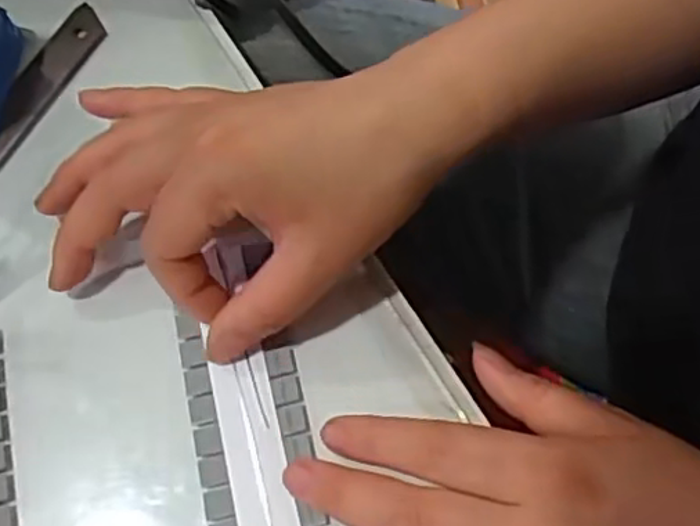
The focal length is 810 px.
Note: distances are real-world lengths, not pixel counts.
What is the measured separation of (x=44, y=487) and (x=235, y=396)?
7.1 cm

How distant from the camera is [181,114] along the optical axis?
29.1 cm

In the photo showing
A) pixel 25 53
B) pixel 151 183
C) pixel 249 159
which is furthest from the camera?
pixel 25 53

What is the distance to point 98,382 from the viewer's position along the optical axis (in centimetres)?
30.3

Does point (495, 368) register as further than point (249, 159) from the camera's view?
Yes

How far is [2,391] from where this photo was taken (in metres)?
0.302

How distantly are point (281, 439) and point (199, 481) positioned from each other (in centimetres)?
3.1

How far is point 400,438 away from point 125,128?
0.149 meters

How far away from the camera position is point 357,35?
39.9 cm

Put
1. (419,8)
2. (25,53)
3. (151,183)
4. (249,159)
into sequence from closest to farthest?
(249,159), (151,183), (25,53), (419,8)

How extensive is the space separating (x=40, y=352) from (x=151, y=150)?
0.087 metres

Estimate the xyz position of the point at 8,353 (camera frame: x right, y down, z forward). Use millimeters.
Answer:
(-126, 33, 307)

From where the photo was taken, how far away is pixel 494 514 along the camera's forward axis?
0.253m

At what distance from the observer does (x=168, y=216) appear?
0.266 metres

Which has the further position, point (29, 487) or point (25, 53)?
point (25, 53)

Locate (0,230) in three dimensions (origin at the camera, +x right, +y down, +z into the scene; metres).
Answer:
(-0.138, -0.014, 0.325)

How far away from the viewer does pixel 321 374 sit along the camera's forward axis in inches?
11.93

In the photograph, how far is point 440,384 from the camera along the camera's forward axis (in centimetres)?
30.2

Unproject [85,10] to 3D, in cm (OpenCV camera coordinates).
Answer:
(-11.7, -11.2, 35.6)

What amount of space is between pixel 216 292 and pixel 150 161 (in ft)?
0.171

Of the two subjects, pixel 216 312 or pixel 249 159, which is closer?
pixel 249 159

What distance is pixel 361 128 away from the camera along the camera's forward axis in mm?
264

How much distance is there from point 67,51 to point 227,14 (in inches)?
2.96
